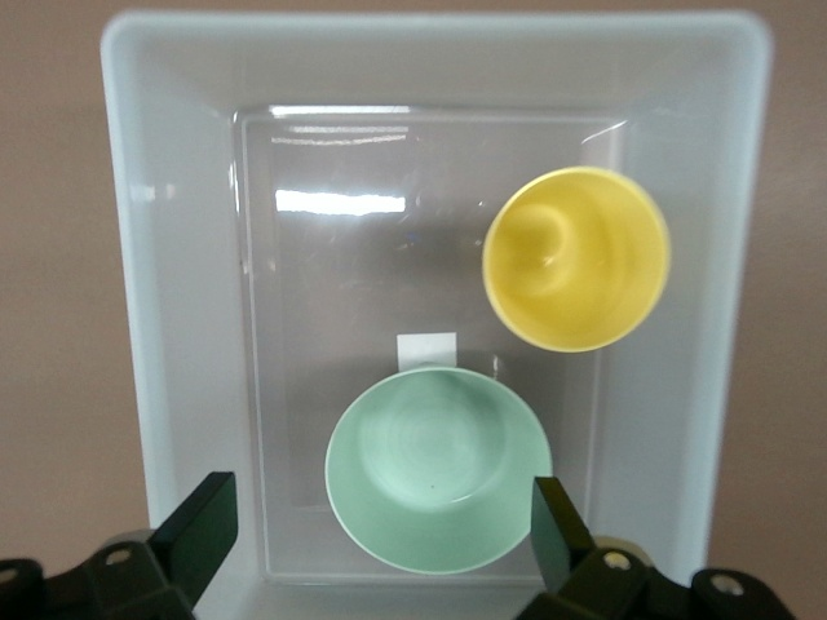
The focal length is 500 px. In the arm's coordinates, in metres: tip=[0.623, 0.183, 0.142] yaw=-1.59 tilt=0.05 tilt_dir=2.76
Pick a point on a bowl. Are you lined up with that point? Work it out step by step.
Bowl: at (437, 452)
Going straight down, the gripper lands at: (404, 385)
Error right in the picture ≈ 0.019 m
Error up in the picture ≈ -0.045 m
Picture right, in the arm's axes = (cos(yaw), sin(yaw)) = (cos(-1.59), sin(-1.59)) = (-0.019, -1.000)
Picture up, in the arm's axes = (-sin(yaw), cos(yaw)) = (1.000, -0.019)
Move = error right × picture right + error up × picture up = 0.019 × (-0.019, -1.000) + (-0.045) × (1.000, -0.019) = (-0.045, -0.018) m
New position = tip + move = (0.623, 0.183) + (-0.045, -0.018) = (0.578, 0.165) m
Length of the move = √((-0.045)² + (-0.018)²) = 0.048 m
Lined up (within 0.02 m)? 0.048 ≥ 0.02, so no
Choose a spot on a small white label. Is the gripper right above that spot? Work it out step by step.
Small white label: at (418, 349)
Going straight down, the gripper lands at: (404, 385)
Error right in the picture ≈ 0.009 m
Error up in the picture ≈ 0.022 m
Picture right, in the arm's axes = (cos(yaw), sin(yaw)) = (cos(-1.59), sin(-1.59)) = (-0.019, -1.000)
Picture up, in the arm's axes = (-sin(yaw), cos(yaw)) = (1.000, -0.019)
Move = error right × picture right + error up × picture up = 0.009 × (-0.019, -1.000) + 0.022 × (1.000, -0.019) = (0.022, -0.009) m
New position = tip + move = (0.623, 0.183) + (0.022, -0.009) = (0.645, 0.174) m
Length of the move = √(0.022² + (-0.009)²) = 0.024 m
Lined up (within 0.02 m)? 0.024 ≥ 0.02, so no
